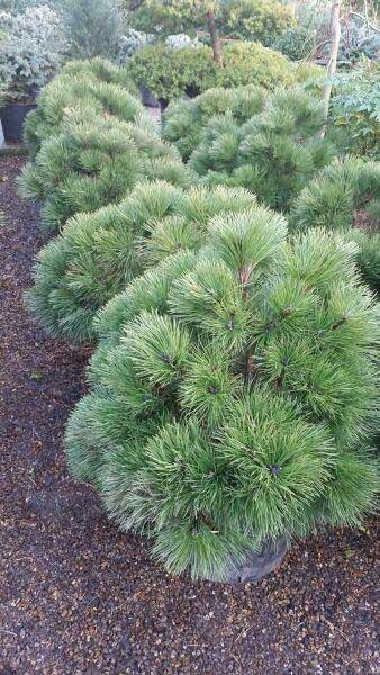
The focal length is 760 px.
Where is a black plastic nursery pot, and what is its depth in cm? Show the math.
Pixel: (255, 563)
Edge pixels: (209, 581), (289, 545)
Span in pixels = √((289 − 209)² + (581 − 545)²) = 88 px
Real span ≈ 27.3 cm
Distance = focal length × real span ÷ span in pixels = 760 × 27.3 ÷ 88 = 235.8 cm
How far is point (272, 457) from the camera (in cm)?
192.1
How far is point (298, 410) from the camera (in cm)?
198.6
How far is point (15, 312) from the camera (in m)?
3.42
